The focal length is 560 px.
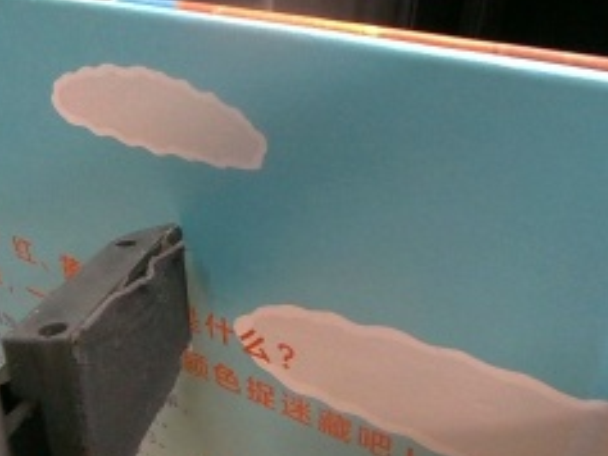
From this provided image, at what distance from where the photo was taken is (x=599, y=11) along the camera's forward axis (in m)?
1.282

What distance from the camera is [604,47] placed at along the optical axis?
4.209 feet

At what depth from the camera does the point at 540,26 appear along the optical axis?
1418 millimetres

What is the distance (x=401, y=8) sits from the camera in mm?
2262

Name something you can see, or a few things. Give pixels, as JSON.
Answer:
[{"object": "cover", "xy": [414, 213]}]
